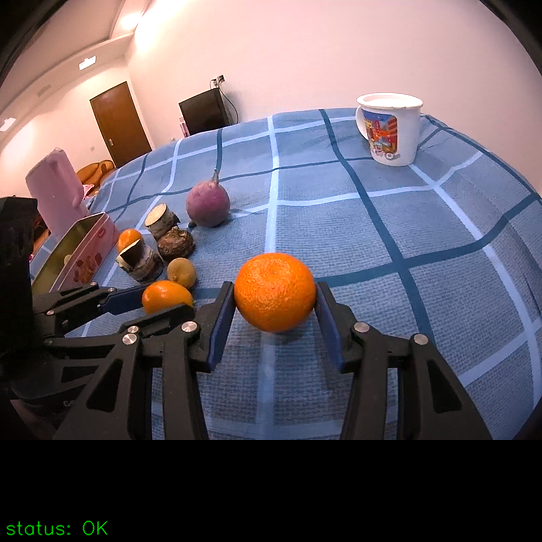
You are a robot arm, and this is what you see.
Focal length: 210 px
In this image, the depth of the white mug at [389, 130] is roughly 21.8cm.
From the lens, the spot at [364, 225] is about 18.2cm away.
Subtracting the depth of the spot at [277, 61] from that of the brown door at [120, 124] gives 179.4cm.
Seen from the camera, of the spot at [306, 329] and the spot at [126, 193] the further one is the spot at [126, 193].
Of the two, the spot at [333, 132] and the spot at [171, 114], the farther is the spot at [171, 114].
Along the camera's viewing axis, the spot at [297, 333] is 12.1cm out.
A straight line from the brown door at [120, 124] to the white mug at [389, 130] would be 457.9cm long.
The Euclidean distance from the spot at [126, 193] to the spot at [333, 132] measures 44.0cm.
